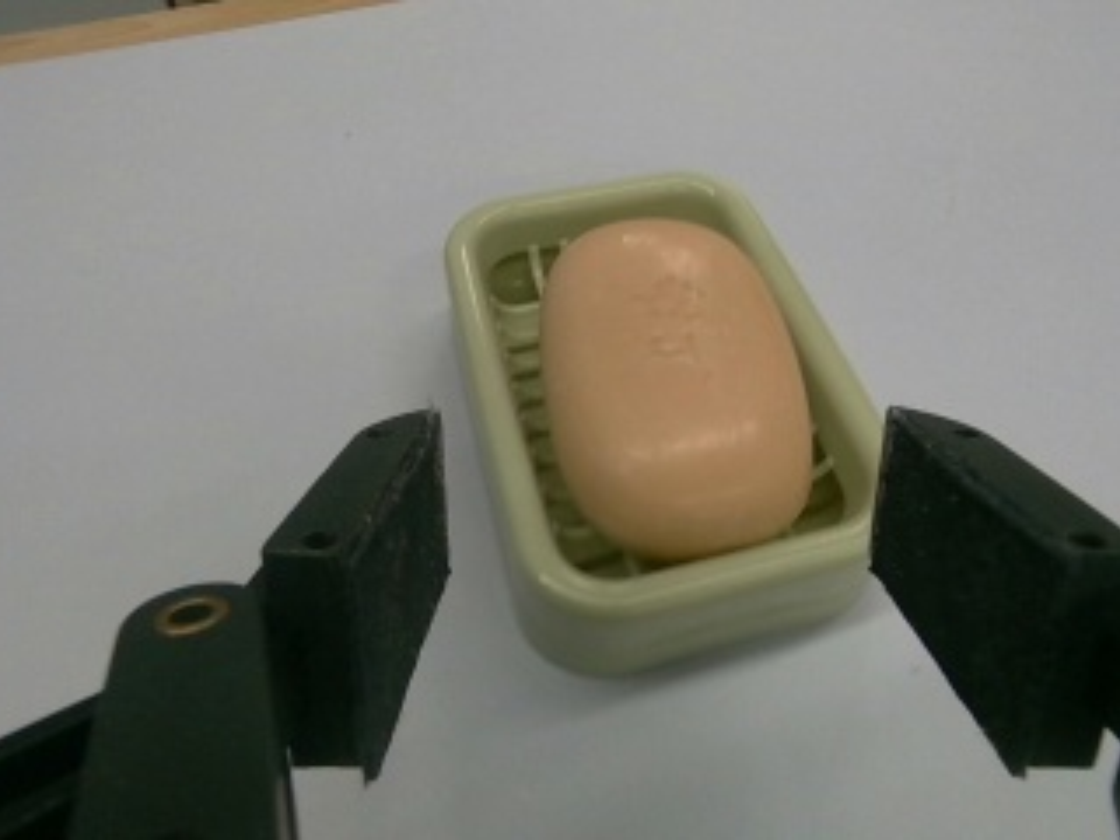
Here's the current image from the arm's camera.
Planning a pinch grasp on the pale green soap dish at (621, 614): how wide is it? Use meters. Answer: 0.086
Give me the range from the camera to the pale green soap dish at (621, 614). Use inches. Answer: 5.8
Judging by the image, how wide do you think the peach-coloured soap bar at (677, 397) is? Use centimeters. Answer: 5.6
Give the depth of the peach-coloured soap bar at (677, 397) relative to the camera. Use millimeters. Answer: 161
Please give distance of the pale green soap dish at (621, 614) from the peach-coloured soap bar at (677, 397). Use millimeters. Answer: 46
